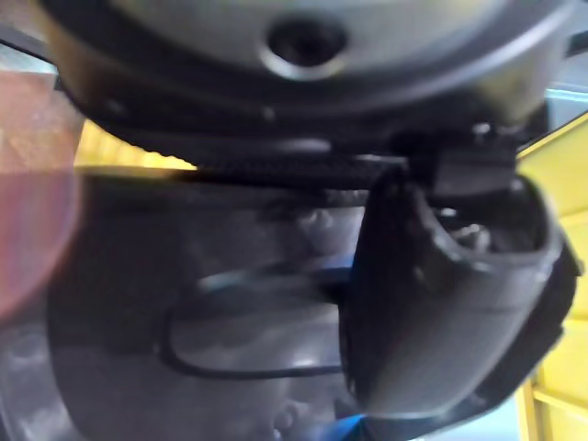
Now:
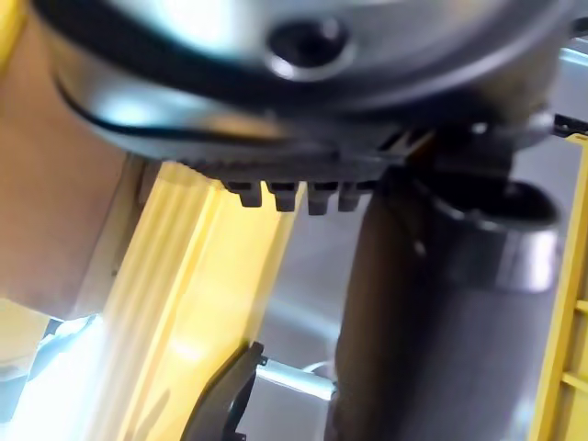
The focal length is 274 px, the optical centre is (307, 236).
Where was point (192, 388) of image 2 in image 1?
out of view
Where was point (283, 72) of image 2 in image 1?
moved
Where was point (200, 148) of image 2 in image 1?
on the gripper
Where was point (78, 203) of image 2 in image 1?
out of view
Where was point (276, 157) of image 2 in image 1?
on the gripper
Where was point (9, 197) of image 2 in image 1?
out of view
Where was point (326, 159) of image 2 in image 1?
on the gripper
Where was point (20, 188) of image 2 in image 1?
out of view
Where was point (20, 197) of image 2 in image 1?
out of view
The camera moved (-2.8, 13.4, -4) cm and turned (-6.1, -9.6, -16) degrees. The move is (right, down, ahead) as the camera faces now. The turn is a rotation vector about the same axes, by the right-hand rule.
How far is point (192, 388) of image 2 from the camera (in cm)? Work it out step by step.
Match in image 1: out of view, so can't triangulate
Depth ≈ 28.9 cm
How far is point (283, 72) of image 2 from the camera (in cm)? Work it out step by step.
Match in image 1: it moved, so can't triangulate
Depth ≈ 4.3 cm
